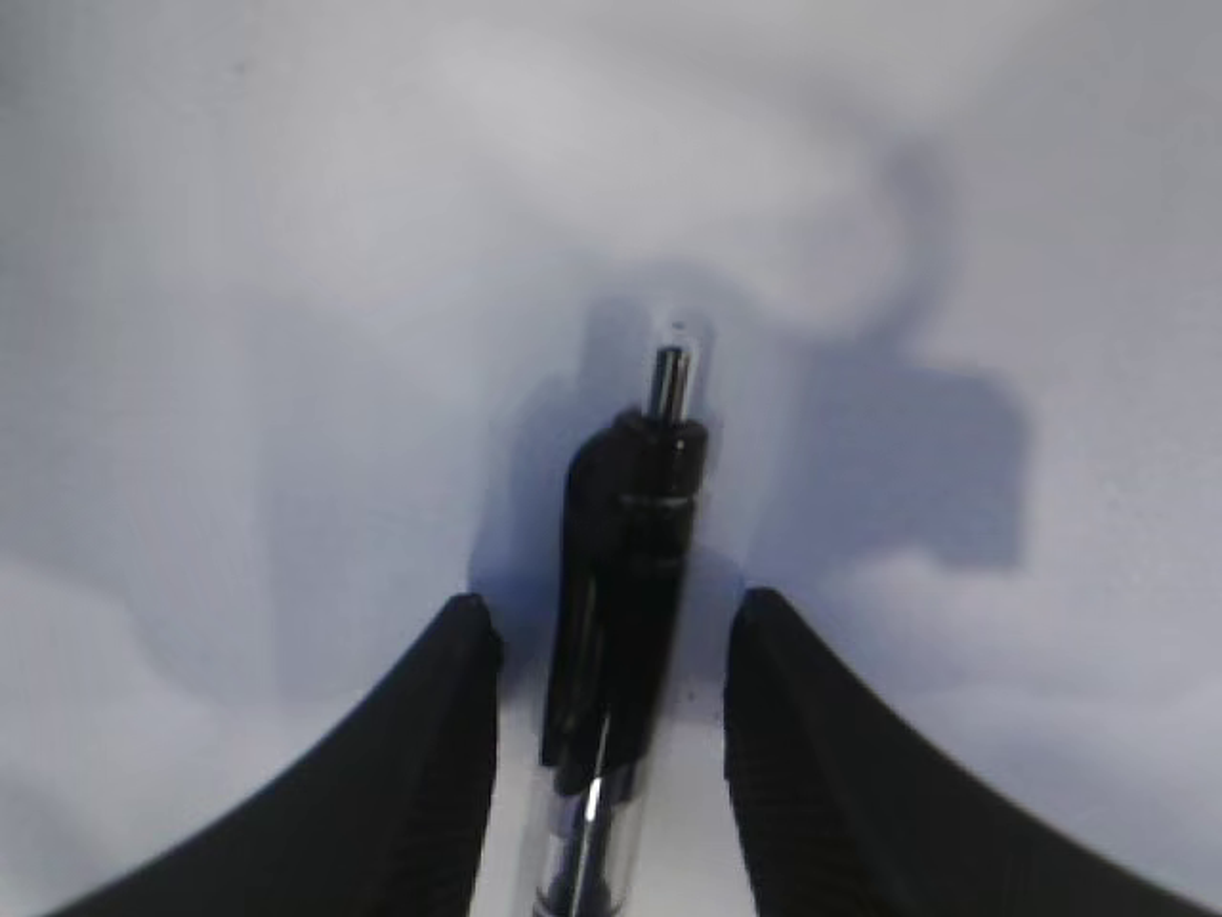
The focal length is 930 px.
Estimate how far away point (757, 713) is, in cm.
10.0
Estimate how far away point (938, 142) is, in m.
0.106
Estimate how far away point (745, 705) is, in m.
0.106
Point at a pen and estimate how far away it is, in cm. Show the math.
Location: (634, 476)
Edges: (558, 621), (670, 641)
Span in the image = sqrt((670 - 558)^2 + (641 - 621)^2) = 114 px
Real span ≈ 1.4 cm
Distance from the camera = focal length * real span / span in the image = 930 * 1.4 / 114 = 11.4 cm
